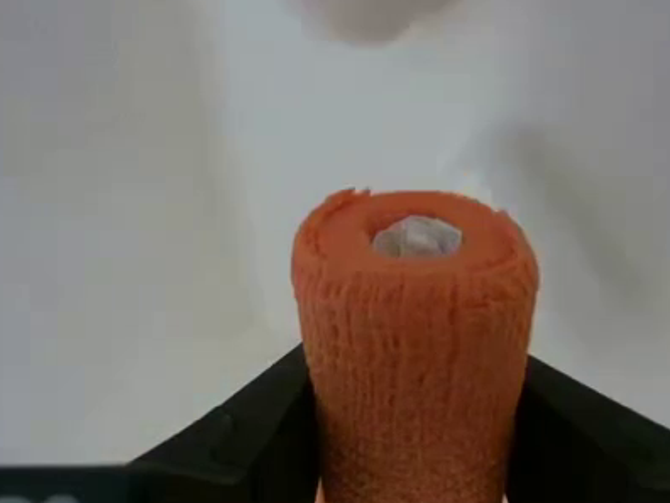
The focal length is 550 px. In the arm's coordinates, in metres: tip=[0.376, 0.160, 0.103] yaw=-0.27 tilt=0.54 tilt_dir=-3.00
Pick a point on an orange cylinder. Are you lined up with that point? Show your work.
Orange cylinder: at (417, 349)
Going straight down, the gripper lands at: (409, 365)
Gap right in the picture ≈ 0.011 m
Gap up in the picture ≈ 0.026 m
Picture right, in the arm's axes = (cos(yaw), sin(yaw)) = (cos(-0.27), sin(-0.27)) = (0.964, -0.267)
Picture up, in the arm's axes = (-sin(yaw), cos(yaw)) = (0.267, 0.964)
Move = gap right × picture right + gap up × picture up = 0.011 × (0.964, -0.267) + 0.026 × (0.267, 0.964) = (0.018, 0.022) m
New position = tip + move = (0.376, 0.160) + (0.018, 0.022) = (0.394, 0.182) m
Length of the move = √(0.018² + 0.022²) = 0.028 m
Lined up (within 0.02 m)? 0.028 ≥ 0.02, so no
